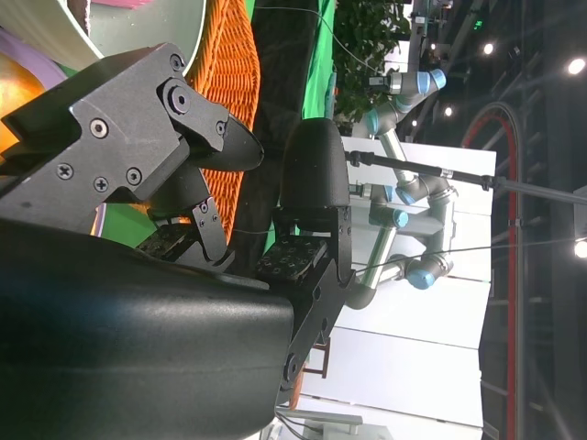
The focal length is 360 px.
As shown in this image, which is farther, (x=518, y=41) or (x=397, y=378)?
(x=518, y=41)

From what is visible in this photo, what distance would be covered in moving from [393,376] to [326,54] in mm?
1591

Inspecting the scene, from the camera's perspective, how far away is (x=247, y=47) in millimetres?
479

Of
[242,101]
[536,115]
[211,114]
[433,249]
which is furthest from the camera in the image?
[536,115]

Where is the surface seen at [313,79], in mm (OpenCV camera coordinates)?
(47, -415, 1059)

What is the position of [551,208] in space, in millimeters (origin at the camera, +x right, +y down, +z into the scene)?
(2435, -99, 3387)

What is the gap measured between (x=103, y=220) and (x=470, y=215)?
2.007 m

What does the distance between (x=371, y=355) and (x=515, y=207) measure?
2849 millimetres

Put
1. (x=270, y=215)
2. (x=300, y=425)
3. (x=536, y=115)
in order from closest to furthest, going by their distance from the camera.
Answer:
1. (x=270, y=215)
2. (x=300, y=425)
3. (x=536, y=115)

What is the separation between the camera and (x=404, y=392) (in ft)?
6.016

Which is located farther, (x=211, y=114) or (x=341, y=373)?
(x=341, y=373)

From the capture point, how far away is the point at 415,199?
1.750 metres

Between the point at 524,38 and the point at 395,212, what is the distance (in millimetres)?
3876

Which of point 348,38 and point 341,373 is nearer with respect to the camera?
point 341,373

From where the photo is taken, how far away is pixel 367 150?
6.819ft

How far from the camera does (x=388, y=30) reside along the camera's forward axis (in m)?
4.271

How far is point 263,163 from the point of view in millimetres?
960

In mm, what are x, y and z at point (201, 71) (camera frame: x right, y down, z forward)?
(-86, -131, 317)

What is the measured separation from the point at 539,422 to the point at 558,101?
313.1 centimetres

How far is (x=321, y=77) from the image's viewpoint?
1.346 metres

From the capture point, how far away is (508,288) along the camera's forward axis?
12.969 feet

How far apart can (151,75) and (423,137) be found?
562.0 centimetres

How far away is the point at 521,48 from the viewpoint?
158.81 inches
